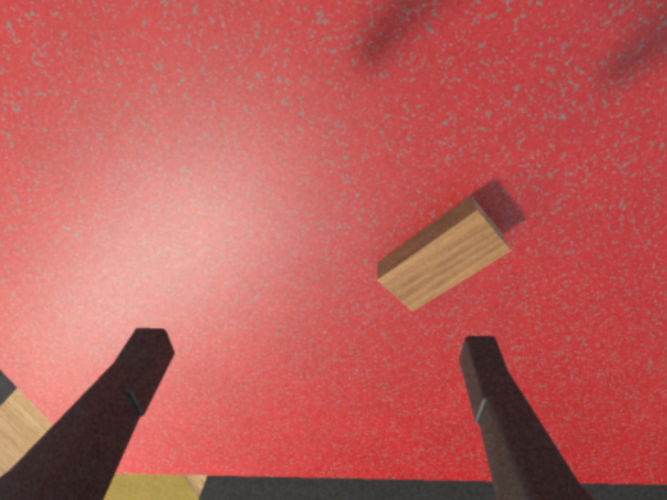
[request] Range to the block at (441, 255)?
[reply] about 19 cm
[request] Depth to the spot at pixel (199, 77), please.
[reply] about 17 cm
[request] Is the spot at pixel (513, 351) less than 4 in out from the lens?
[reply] no
